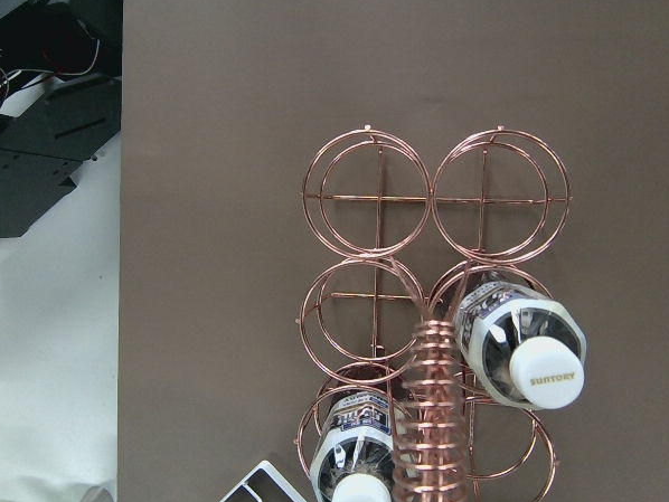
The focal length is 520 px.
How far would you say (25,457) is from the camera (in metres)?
0.66

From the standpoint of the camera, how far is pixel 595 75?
0.43 metres

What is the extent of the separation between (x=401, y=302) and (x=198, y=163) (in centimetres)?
22.8

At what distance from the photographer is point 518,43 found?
43.5 cm

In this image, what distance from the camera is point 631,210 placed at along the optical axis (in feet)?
1.41

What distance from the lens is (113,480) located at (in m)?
0.64

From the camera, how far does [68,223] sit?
0.63 m

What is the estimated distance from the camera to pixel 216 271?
0.49 metres

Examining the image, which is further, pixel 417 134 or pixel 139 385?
pixel 139 385

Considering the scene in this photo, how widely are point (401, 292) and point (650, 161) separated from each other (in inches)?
9.16

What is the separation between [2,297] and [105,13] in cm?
37.7

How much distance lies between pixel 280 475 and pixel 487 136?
1.192ft

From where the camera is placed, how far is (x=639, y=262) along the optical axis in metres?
0.43

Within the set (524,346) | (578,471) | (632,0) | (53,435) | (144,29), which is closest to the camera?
(524,346)

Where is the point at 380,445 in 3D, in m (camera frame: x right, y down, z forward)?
(0.030, 0.124, 0.332)

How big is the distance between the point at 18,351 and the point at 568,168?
659mm

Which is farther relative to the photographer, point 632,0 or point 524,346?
point 632,0

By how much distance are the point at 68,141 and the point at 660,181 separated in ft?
1.79

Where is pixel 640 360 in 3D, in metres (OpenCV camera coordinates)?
(0.258, 0.092, 0.435)

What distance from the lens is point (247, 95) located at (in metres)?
0.48

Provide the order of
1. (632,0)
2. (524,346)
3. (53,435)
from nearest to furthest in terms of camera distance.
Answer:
(524,346), (632,0), (53,435)

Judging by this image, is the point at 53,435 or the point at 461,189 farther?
the point at 53,435

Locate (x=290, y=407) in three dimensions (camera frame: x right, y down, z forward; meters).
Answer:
(-0.041, 0.147, 0.491)
